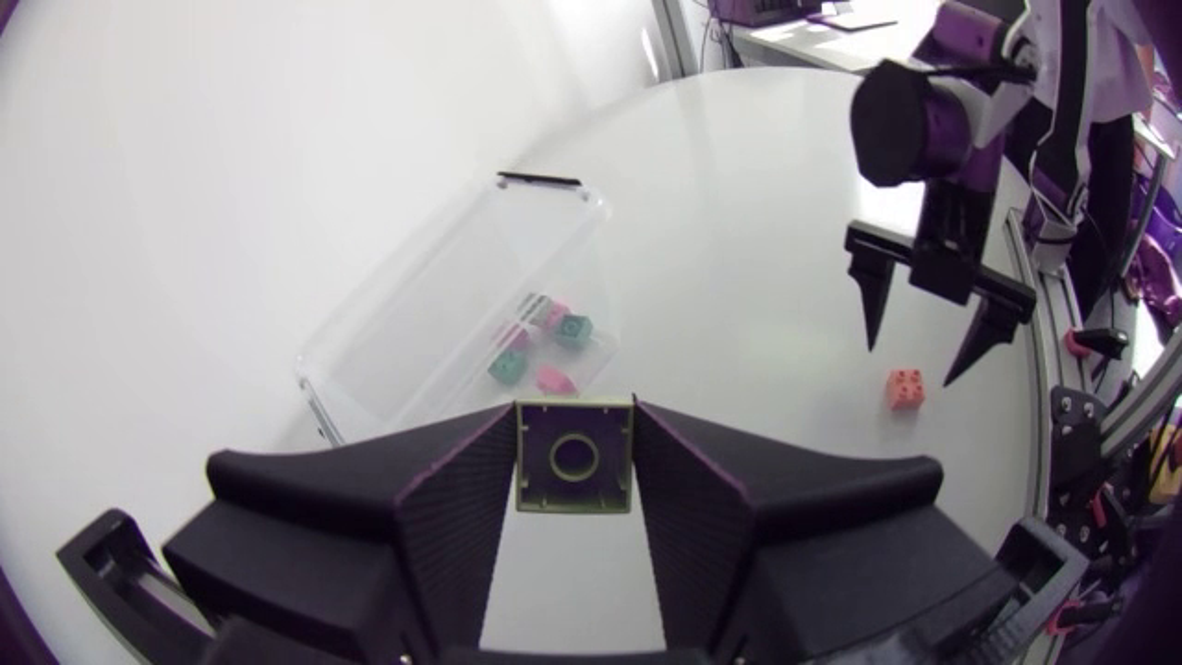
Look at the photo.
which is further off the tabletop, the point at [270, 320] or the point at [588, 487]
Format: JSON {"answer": "point at [588, 487]"}
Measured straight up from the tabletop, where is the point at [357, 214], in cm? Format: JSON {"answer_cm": 14.9}
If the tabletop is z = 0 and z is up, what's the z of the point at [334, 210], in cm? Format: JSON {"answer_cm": 18.2}
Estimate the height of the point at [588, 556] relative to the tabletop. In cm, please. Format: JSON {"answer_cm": 0.0}
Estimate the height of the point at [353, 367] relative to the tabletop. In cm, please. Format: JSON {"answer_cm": 12.9}
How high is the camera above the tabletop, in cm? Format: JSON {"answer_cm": 35.5}
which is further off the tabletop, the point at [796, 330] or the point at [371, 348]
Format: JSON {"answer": "point at [371, 348]"}
